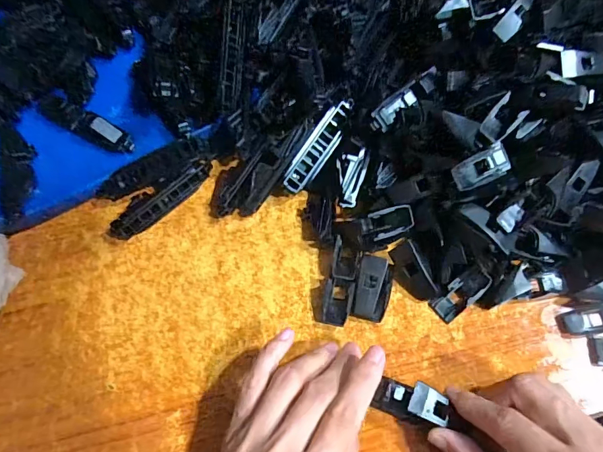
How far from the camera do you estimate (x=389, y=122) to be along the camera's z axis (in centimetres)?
27.5

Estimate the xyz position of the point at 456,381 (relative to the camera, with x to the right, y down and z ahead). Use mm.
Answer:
(98, 99, 255)

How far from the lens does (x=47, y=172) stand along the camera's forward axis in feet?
1.043

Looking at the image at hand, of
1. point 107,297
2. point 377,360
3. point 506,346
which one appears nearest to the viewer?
point 377,360

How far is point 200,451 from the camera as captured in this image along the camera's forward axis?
250 millimetres

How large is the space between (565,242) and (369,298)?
141 mm

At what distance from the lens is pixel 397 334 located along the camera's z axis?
270mm

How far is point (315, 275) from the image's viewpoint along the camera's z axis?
0.290 m

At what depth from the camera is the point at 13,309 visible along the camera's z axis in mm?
292

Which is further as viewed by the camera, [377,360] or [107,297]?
[107,297]

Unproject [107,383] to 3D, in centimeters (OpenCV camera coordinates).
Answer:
(-12.0, 9.8, 26.8)

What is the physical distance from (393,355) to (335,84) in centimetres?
19.8

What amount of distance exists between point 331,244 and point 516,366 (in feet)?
0.467

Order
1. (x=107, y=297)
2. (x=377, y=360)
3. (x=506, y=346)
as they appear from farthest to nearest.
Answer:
(x=107, y=297)
(x=506, y=346)
(x=377, y=360)

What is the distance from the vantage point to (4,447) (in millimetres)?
257

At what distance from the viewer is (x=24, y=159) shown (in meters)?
0.317

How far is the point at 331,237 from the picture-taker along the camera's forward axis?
0.934 ft

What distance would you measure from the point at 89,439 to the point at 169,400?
49mm

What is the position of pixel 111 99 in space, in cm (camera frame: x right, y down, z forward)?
(-14.9, -9.9, 33.8)

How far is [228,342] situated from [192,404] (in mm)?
42

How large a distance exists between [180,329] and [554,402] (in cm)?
22.2

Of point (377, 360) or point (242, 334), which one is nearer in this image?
point (377, 360)
